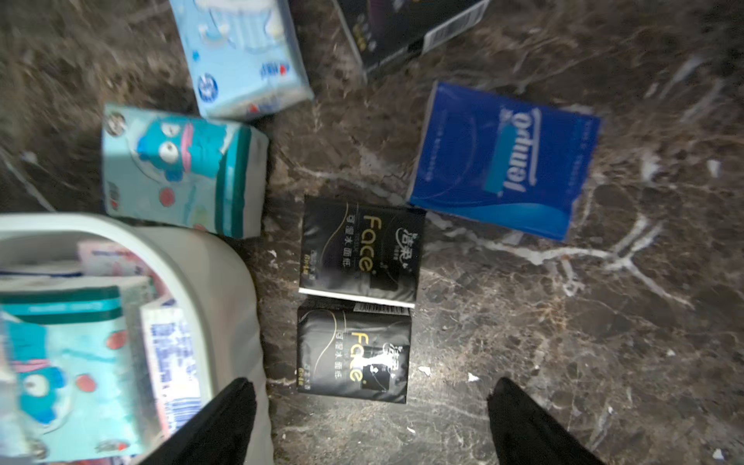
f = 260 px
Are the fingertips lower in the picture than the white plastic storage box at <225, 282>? yes
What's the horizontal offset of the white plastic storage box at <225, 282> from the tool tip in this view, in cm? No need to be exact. left: 7 centimeters
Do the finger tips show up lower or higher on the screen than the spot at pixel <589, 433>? higher
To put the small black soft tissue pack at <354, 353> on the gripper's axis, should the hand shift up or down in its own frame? down
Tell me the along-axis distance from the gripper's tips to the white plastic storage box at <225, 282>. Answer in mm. approx. 40 millimeters
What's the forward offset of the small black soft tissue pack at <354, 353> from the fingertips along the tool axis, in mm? approx. 38 millimeters
